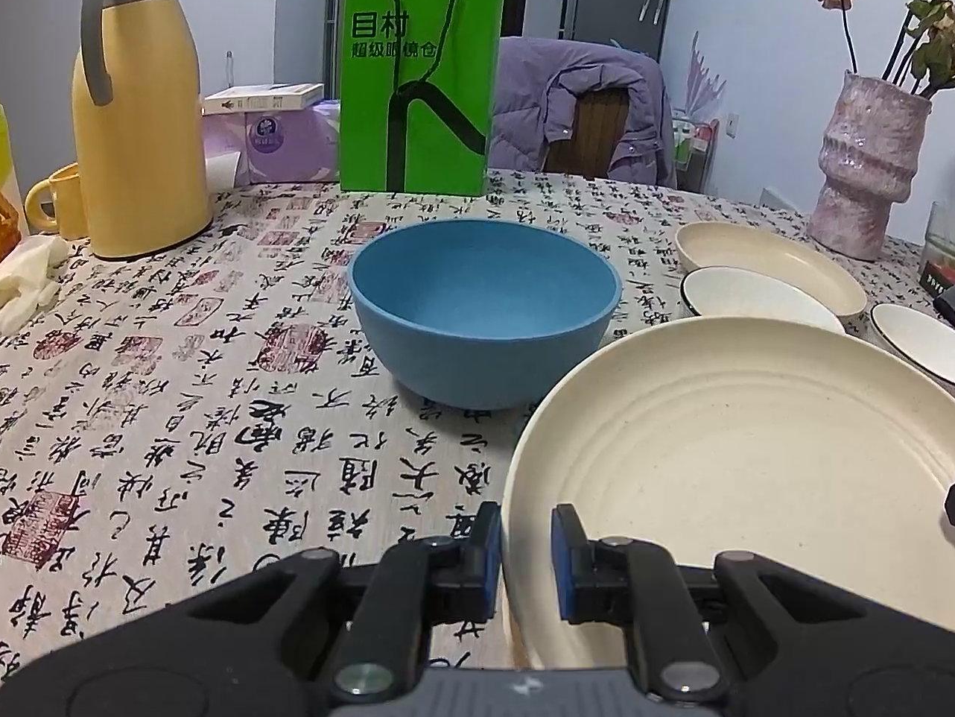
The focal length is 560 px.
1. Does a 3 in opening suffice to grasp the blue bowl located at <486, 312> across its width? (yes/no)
No
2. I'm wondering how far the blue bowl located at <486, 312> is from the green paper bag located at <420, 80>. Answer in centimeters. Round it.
34 cm
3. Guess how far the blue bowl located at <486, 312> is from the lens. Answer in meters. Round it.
0.36 m
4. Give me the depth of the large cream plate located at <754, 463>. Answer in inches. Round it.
8 in
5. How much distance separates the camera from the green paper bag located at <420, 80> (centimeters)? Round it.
53 cm
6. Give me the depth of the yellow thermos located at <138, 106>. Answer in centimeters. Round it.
37 cm
